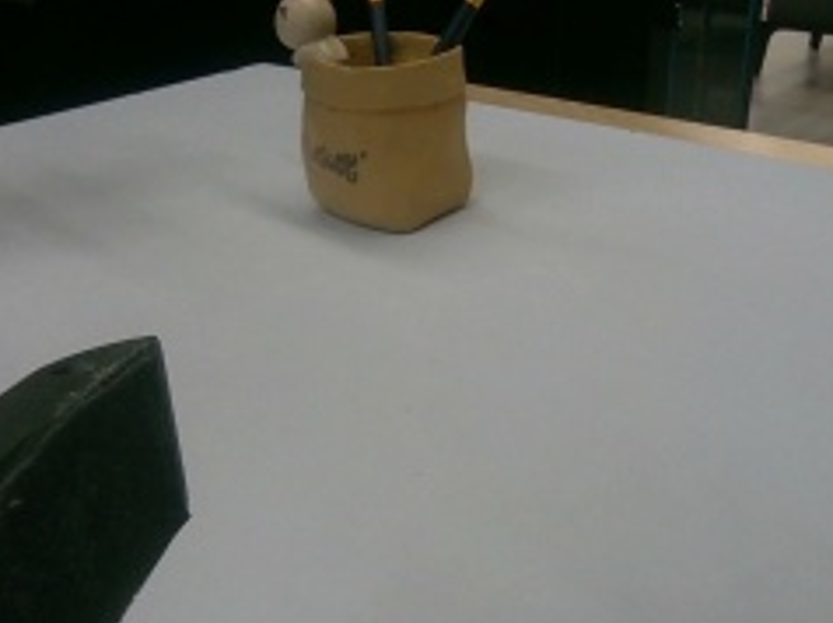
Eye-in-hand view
Is the tan pot more than 3 cm in width? Yes or no?
Yes
